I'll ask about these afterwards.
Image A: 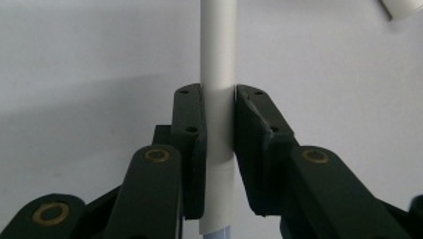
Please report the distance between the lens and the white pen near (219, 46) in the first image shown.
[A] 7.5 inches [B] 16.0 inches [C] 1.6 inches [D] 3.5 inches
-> [D] 3.5 inches
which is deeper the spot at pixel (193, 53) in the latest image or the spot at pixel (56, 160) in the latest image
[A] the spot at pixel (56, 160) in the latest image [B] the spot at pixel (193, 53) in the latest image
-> [B] the spot at pixel (193, 53) in the latest image
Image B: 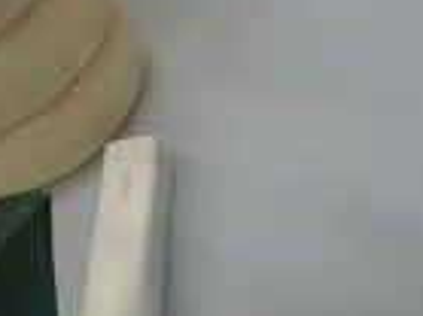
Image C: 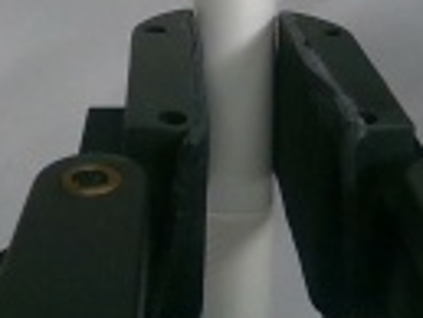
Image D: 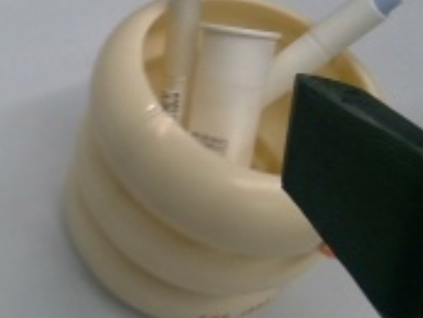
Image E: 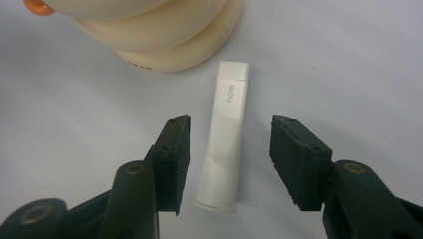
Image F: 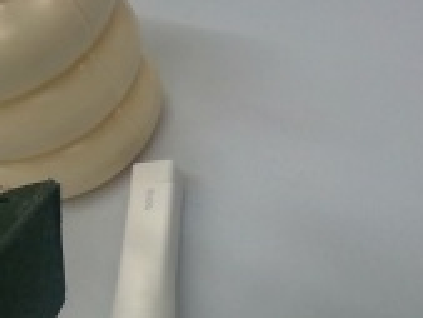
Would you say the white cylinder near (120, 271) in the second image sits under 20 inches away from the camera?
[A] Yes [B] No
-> [A] Yes
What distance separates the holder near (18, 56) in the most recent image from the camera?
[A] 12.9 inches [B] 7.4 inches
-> [B] 7.4 inches
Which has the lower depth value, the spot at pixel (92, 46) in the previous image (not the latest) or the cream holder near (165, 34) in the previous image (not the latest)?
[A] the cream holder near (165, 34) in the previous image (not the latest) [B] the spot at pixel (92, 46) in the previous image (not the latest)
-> [A] the cream holder near (165, 34) in the previous image (not the latest)
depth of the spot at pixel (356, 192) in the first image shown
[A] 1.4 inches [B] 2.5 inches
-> [B] 2.5 inches
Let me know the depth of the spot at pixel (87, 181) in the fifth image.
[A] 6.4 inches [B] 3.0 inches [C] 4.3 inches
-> [A] 6.4 inches
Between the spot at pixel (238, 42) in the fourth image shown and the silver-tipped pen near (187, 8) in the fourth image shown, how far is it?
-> 0.8 inches
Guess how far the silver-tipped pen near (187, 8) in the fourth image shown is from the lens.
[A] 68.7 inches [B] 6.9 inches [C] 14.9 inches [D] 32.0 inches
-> [B] 6.9 inches
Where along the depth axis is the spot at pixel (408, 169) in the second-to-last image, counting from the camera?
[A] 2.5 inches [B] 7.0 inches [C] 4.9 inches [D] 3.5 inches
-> [C] 4.9 inches
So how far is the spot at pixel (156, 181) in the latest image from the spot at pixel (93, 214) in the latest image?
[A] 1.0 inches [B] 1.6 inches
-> [B] 1.6 inches
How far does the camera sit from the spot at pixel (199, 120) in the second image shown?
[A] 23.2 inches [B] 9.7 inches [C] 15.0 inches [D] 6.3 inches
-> [B] 9.7 inches
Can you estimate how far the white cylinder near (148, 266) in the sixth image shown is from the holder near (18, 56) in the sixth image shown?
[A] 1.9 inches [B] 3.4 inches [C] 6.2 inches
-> [B] 3.4 inches
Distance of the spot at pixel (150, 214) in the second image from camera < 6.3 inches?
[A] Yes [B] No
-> [B] No
